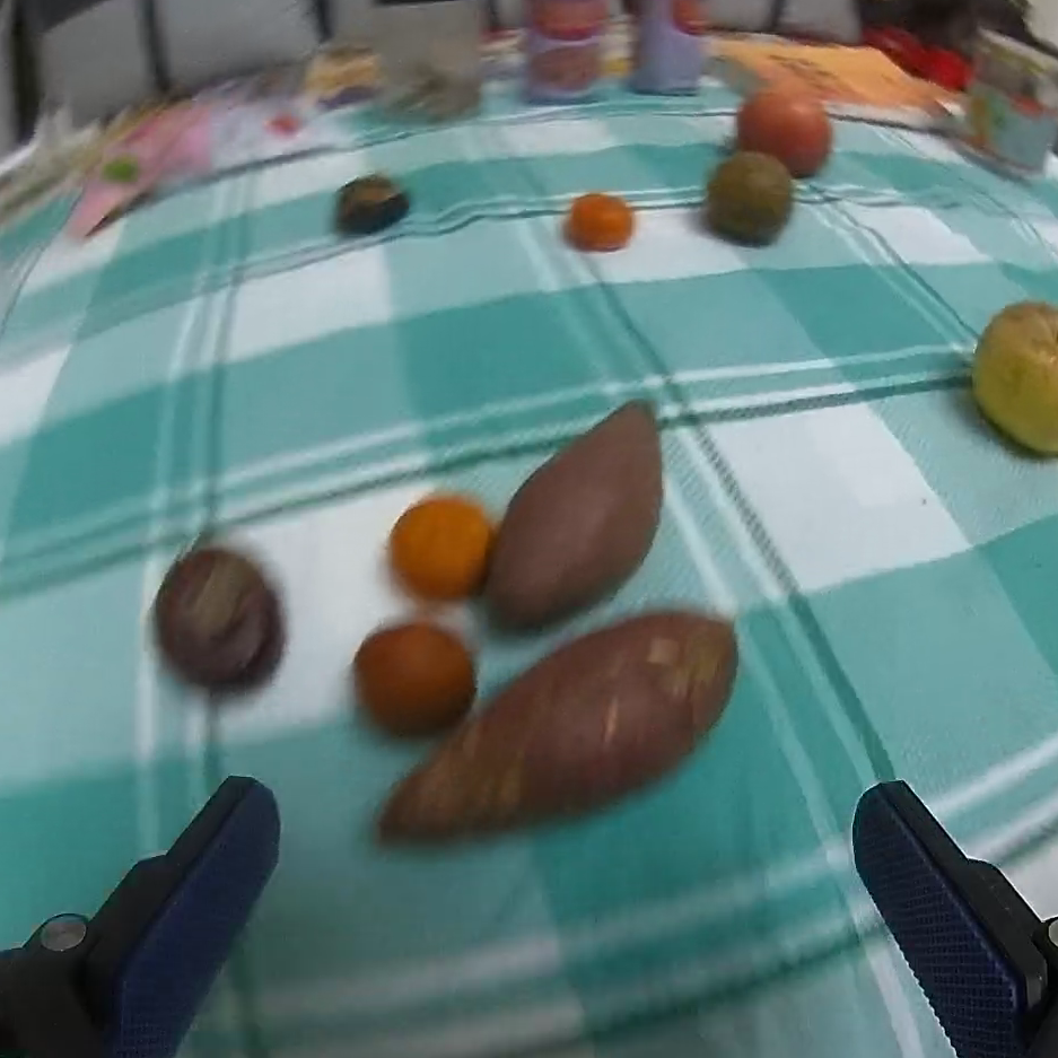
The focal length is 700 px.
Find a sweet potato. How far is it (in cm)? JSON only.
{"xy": [624, 702], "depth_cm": 14.3}
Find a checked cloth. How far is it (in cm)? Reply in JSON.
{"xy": [630, 1054], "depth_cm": 13.0}
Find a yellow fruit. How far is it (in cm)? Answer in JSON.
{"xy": [1045, 376], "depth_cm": 20.9}
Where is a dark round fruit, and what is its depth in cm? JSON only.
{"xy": [217, 615], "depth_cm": 17.2}
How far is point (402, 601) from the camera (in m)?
0.20
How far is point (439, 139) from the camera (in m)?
0.41
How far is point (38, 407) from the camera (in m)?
0.26
